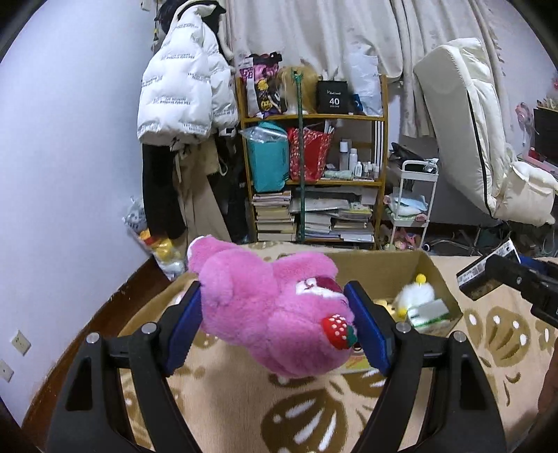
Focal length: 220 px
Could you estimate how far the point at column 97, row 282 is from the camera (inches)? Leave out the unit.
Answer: 29.9
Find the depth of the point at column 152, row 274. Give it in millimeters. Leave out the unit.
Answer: 1117
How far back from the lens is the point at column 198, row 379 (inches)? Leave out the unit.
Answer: 9.5
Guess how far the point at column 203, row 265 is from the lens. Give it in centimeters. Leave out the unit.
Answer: 11.5
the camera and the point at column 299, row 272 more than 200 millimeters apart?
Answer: No.
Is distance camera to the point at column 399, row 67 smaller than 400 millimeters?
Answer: No.
